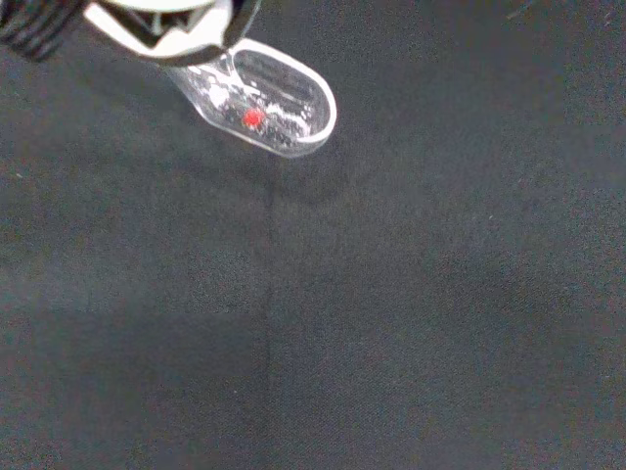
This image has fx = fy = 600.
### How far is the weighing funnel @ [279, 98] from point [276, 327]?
roughly 9 cm

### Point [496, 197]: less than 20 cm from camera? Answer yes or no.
no

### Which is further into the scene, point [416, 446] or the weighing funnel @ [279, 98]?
the weighing funnel @ [279, 98]

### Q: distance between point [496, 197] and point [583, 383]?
roughly 8 cm

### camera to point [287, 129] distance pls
roughly 25 cm

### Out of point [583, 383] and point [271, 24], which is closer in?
point [583, 383]

